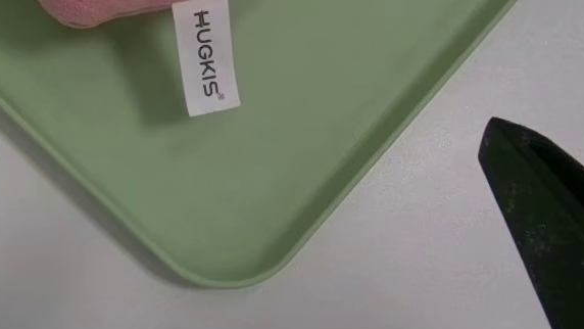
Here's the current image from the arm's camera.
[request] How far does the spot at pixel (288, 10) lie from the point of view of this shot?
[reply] It's 0.281 m away.
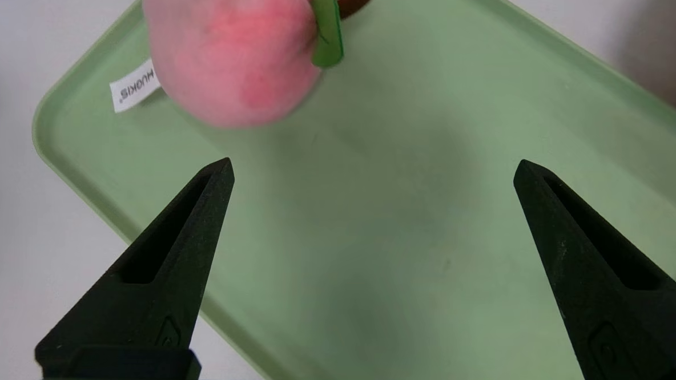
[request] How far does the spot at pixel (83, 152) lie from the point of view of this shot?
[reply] It's 0.251 m away.
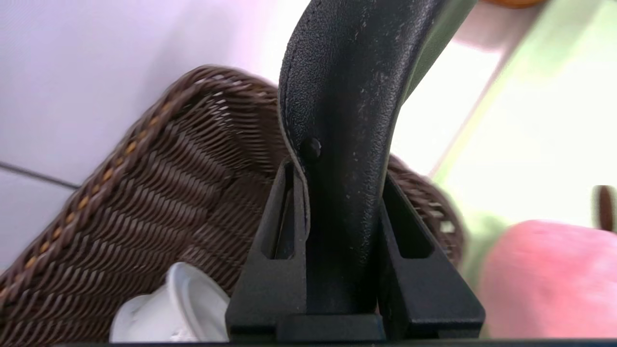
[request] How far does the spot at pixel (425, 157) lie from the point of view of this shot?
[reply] It's 0.273 m away.
